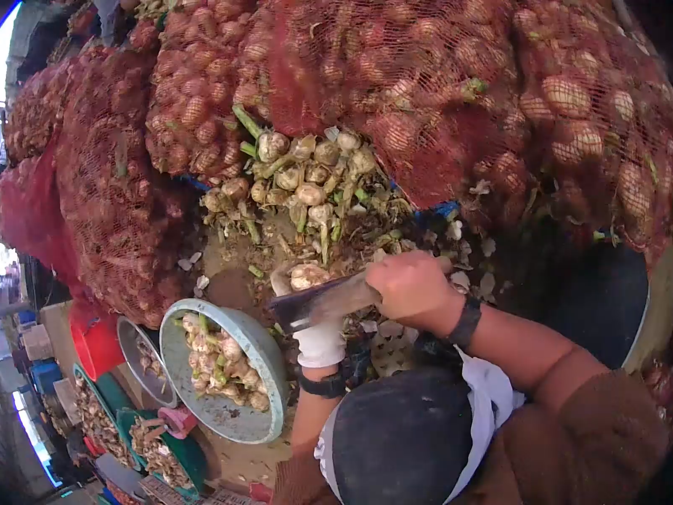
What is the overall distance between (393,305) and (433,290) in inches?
1.93

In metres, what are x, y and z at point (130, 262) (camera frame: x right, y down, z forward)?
(-0.457, 0.021, 0.441)

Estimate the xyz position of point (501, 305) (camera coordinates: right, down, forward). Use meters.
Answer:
(0.343, 0.108, 0.448)

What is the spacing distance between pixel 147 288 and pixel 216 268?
198 millimetres

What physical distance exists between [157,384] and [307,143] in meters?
0.96

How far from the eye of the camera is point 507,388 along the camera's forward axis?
203 mm

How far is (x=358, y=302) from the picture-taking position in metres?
0.30

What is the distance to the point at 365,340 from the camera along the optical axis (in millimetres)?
469

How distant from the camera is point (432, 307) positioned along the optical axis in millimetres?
275

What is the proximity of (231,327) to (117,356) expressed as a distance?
3.476 feet

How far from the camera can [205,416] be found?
546 mm

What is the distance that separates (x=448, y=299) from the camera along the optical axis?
278 mm

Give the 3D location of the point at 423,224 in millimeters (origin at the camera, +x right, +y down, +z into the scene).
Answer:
(170, -55, 485)

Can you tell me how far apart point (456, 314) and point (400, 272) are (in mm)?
88

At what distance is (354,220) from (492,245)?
288 millimetres

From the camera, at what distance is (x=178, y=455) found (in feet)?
2.14

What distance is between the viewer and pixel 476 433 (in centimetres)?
13.1

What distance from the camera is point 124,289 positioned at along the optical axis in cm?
46.7
